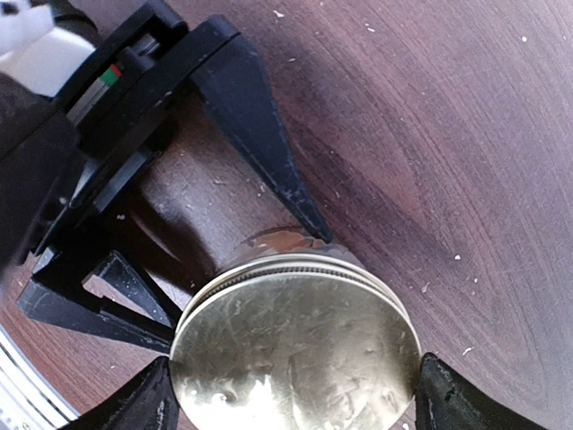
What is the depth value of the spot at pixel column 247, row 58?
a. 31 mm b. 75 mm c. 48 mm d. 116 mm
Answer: b
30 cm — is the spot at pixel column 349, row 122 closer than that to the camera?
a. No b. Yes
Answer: b
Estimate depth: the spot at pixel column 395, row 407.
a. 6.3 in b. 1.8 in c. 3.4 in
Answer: c
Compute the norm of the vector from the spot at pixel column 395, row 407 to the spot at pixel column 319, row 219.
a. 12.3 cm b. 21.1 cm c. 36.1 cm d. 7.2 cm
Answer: d
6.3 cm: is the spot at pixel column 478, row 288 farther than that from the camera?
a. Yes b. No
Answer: a
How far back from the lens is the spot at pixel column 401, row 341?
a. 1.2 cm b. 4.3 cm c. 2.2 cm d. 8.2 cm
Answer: d
